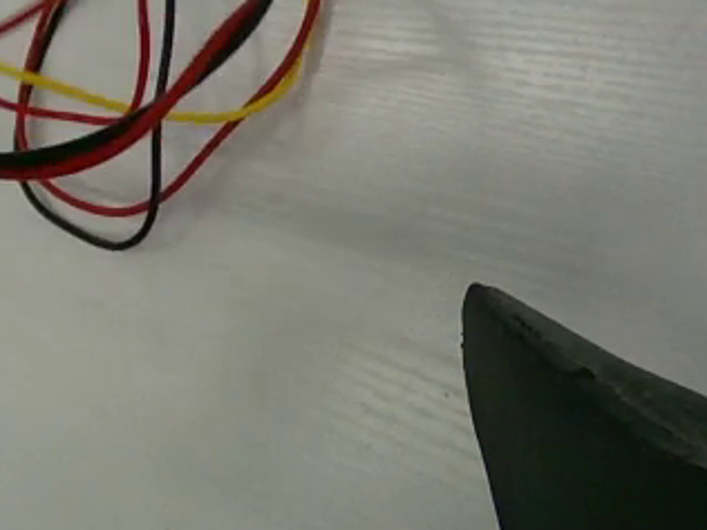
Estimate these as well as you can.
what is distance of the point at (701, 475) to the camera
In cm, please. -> about 8.0 cm
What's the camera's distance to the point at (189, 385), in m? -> about 0.299 m
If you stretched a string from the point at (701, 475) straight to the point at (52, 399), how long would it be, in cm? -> about 28.8 cm
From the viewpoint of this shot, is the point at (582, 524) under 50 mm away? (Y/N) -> N
